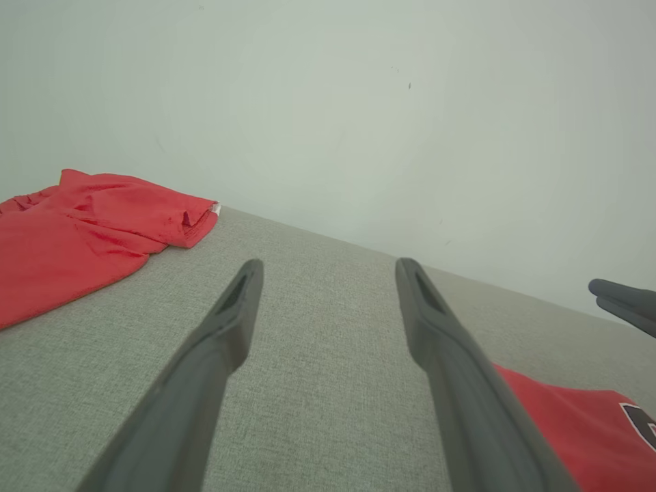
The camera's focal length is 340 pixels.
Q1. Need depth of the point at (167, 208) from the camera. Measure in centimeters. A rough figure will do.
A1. 37 cm.

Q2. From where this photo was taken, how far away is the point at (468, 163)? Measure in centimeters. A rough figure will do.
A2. 61 cm.

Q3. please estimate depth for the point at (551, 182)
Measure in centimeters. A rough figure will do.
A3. 62 cm.

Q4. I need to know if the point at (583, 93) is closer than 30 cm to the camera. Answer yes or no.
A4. No.

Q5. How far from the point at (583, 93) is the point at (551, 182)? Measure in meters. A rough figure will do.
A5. 0.15 m.

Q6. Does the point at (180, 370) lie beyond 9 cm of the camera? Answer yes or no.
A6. No.

